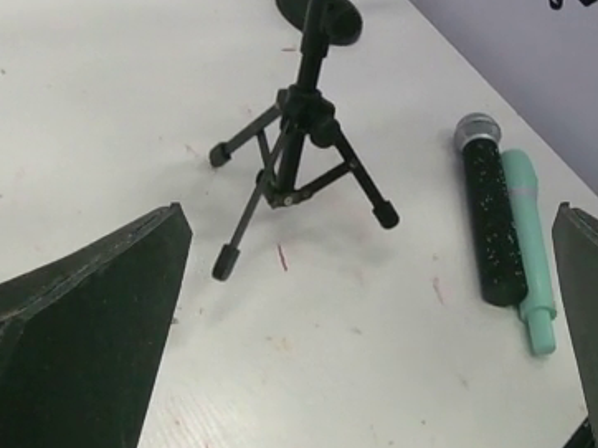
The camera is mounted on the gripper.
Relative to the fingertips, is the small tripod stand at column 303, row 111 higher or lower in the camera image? higher
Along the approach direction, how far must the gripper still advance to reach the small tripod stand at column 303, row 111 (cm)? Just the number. 20.6
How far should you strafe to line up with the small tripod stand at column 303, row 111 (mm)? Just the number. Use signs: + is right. -55
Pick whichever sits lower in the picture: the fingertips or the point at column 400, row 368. the point at column 400, row 368
